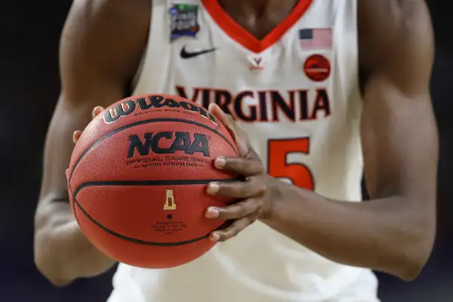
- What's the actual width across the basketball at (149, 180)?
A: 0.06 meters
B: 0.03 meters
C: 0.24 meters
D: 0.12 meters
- C
